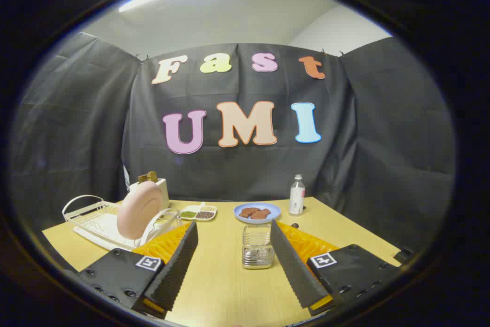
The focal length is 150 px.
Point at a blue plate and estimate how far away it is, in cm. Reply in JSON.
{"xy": [255, 204], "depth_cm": 72.5}
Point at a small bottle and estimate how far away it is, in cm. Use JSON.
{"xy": [298, 189], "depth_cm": 58.9}
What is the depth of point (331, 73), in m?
0.830
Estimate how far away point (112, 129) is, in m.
0.862
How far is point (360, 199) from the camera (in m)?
0.753
